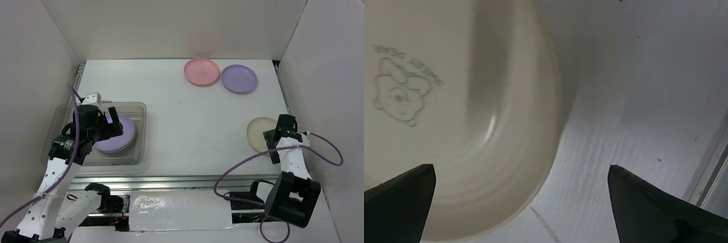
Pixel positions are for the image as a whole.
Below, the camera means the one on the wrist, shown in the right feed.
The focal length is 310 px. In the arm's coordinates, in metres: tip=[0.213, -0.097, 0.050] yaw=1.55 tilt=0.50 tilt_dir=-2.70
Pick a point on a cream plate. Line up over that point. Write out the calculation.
Cream plate: pixel (416, 82)
Going straight down, the gripper lands at: (536, 143)
Offset right in the image ≈ -0.074 m
Offset up in the image ≈ 0.031 m
Image right, in the arm's axes = (cos(yaw), sin(yaw)) = (cos(1.55), sin(1.55)) = (0.021, 1.000)
Image up, in the arm's axes = (-sin(yaw), cos(yaw)) = (-1.000, 0.021)
Move = offset right · image right + offset up · image up = -0.074 · (0.021, 1.000) + 0.031 · (-1.000, 0.021) = (-0.033, -0.073) m
Goal = tip + move = (0.213, -0.097) + (-0.033, -0.073) = (0.180, -0.170) m
Length of the move = √((-0.033)² + (-0.073)²) = 0.080 m
Lined up to begin with (within 0.02 m)? 0.080 ≥ 0.02, so no
